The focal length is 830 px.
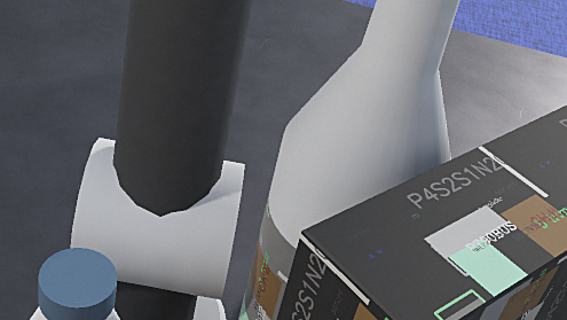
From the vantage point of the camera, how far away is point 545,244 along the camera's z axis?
302 millimetres

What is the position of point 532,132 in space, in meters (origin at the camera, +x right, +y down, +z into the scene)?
(0.103, -0.012, 0.355)

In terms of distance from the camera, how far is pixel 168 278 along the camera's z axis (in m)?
0.40

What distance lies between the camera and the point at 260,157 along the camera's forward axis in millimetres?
647

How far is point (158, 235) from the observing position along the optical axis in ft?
1.27

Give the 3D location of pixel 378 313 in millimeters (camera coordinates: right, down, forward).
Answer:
(30, 48, 267)

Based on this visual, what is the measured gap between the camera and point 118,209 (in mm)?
386

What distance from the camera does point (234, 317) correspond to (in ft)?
1.72

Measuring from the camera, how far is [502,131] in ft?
2.42

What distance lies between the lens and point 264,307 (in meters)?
0.40

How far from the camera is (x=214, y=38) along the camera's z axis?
342mm
